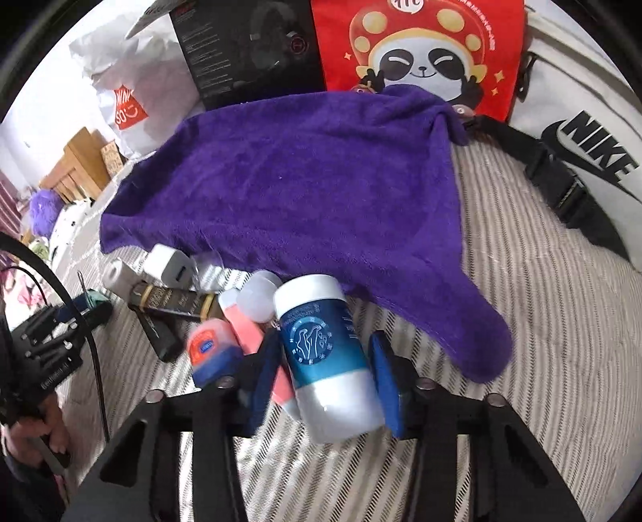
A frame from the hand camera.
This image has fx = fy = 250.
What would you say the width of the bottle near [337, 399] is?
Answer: Roughly 3.2cm
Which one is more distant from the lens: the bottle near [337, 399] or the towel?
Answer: The towel
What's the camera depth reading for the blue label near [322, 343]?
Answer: Roughly 9.8cm
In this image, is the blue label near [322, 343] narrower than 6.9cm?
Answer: Yes
